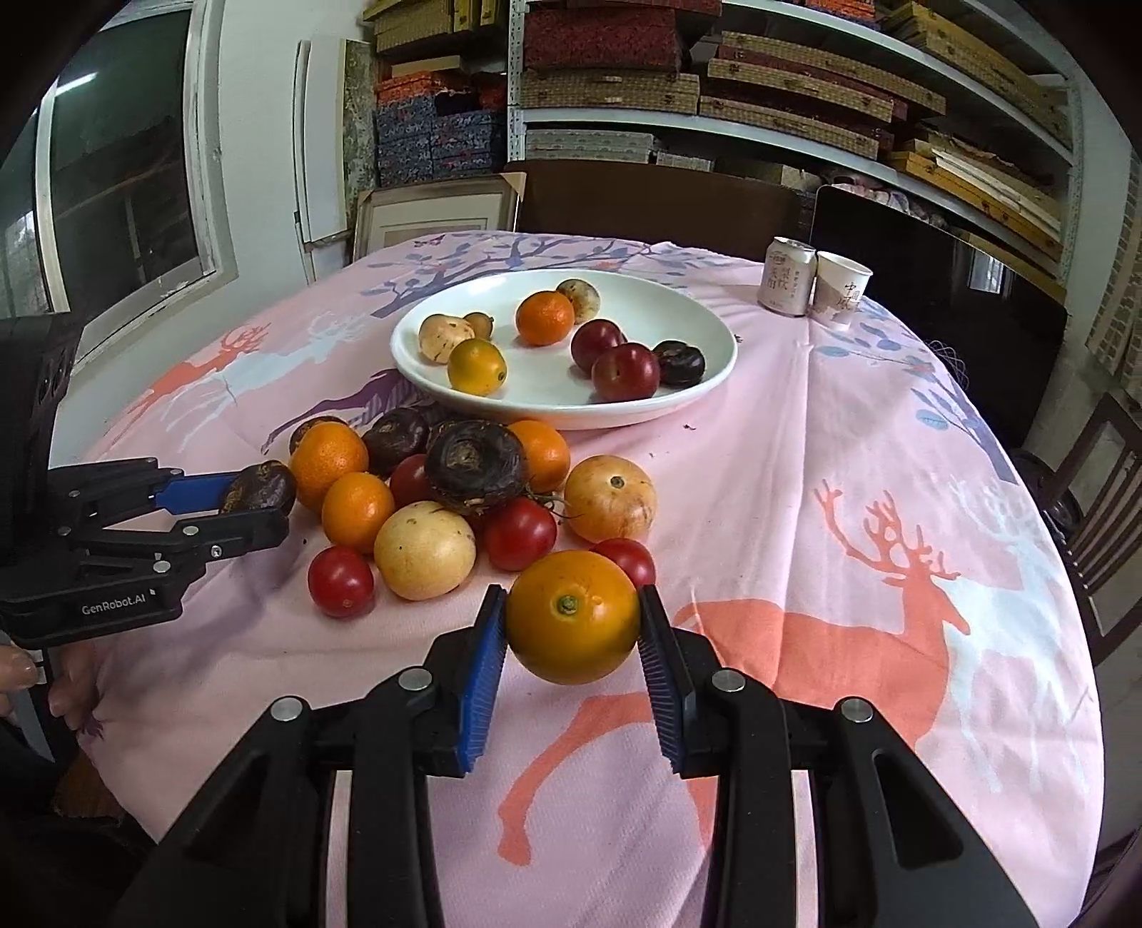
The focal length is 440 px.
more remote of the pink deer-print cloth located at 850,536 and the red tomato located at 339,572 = the pink deer-print cloth
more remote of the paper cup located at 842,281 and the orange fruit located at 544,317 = the paper cup
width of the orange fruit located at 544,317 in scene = 0.045 m
